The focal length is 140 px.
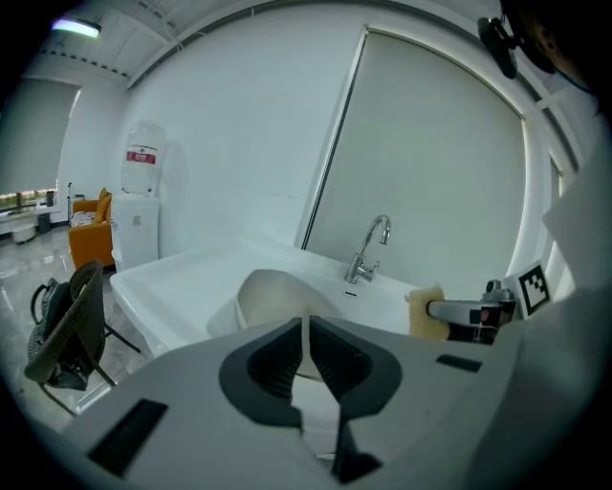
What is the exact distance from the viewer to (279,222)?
592 millimetres

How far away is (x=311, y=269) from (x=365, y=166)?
1.868 feet

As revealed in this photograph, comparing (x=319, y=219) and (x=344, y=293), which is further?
(x=319, y=219)

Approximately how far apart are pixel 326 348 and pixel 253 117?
2.795 feet

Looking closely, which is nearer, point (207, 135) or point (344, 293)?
point (344, 293)

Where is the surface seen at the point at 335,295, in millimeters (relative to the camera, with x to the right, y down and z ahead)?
(99, 175, 479)

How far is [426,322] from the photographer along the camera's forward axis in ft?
0.542

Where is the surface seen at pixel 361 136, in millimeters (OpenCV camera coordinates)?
(286, -560, 617)

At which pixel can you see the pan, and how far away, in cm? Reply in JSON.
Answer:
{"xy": [268, 292], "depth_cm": 38.6}

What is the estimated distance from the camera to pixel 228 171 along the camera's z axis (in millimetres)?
598

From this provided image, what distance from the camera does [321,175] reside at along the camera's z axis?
671 millimetres

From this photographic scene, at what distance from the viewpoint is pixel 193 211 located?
0.671m

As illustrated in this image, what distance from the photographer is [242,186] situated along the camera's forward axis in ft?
1.956

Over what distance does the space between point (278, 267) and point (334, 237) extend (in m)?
0.348

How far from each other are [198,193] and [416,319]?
97.0 centimetres

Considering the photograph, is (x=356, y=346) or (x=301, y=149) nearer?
(x=356, y=346)

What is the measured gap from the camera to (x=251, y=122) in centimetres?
53.8

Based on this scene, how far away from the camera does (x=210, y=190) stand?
63.1 centimetres
